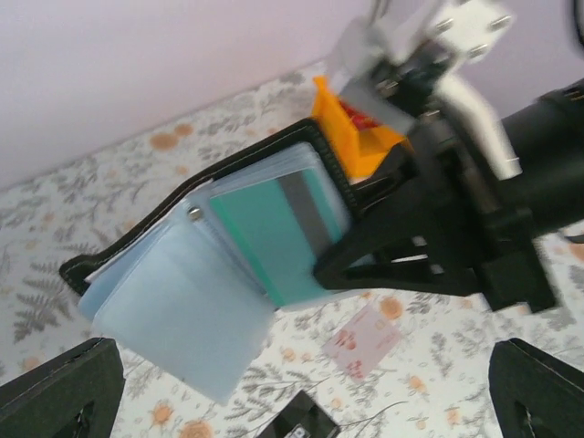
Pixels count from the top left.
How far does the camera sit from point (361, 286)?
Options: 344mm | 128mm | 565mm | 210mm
210mm
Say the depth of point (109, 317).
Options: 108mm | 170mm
170mm
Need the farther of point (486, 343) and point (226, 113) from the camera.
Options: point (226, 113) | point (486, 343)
point (226, 113)
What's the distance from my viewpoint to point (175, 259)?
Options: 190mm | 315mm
190mm
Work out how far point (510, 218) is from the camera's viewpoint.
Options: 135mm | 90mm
135mm
